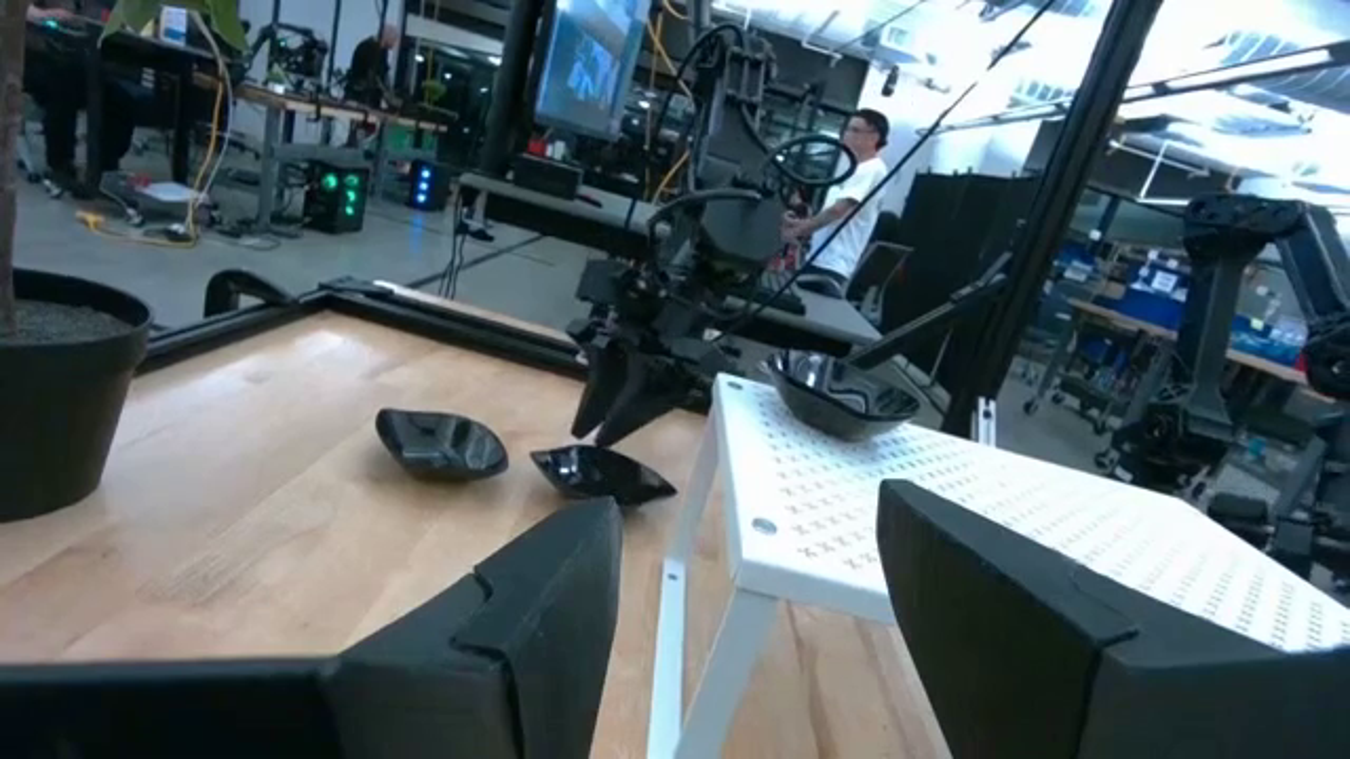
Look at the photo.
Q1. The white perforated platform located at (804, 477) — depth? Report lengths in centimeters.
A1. About 29.7 cm

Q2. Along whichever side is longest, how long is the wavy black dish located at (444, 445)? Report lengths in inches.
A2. About 3.2 in

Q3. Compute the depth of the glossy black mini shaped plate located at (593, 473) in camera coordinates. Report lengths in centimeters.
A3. About 50.1 cm

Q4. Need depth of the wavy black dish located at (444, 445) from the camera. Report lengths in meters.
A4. About 0.473 m

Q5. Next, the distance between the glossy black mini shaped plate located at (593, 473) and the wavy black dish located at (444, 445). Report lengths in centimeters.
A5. About 10.7 cm

